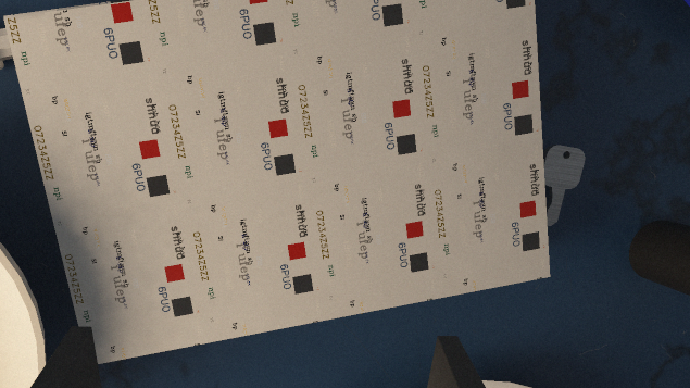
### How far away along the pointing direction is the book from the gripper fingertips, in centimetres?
11.7

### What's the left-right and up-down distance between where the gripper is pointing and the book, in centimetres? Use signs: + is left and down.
[-0.7, -1.7]

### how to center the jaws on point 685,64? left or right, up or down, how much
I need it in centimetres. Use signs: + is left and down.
[-21.7, -4.0]

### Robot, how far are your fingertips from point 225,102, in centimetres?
12.6

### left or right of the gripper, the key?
right

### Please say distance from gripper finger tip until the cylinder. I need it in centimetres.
24.0

